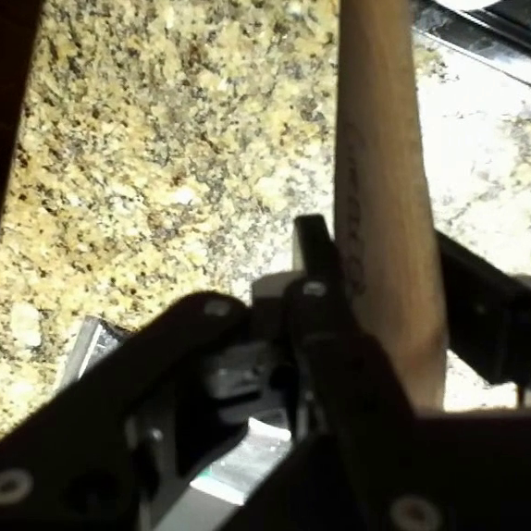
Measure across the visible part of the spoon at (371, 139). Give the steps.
Physical size ~ 1.8 cm
Edges: (337, 142), (421, 135)
Size in pixels = sqrt((421 - 337)**2 + (142 - 135)**2) = 84 px
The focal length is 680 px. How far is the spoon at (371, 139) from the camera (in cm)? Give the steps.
Depth = focal length * physical size / size in pixels = 680 * 1.8 / 84 = 14.6 cm
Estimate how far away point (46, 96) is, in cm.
47.4
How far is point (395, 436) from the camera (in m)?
0.082
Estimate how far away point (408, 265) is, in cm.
13.9
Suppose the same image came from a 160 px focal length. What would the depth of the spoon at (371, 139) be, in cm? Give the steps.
Depth = focal length * physical size / size in pixels = 160 * 1.8 / 84 = 3.4 cm
